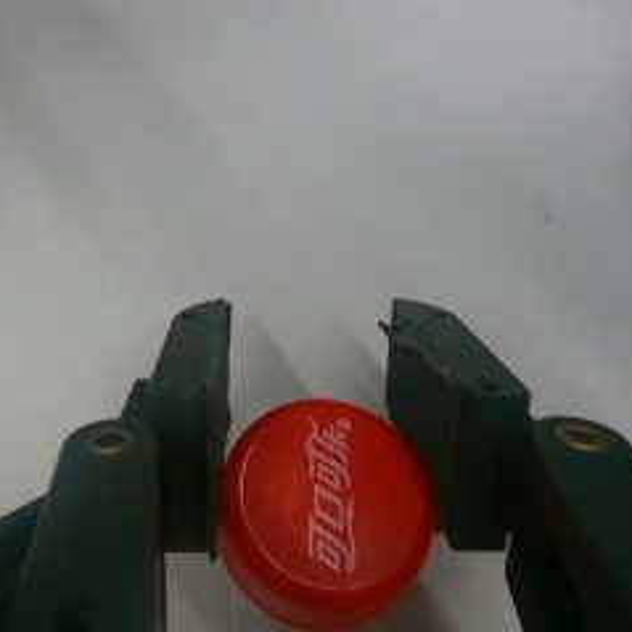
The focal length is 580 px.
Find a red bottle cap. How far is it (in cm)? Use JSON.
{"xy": [329, 511], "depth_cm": 6.6}
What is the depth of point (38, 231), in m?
0.134
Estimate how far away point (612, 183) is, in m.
0.123
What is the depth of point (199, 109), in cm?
14.5
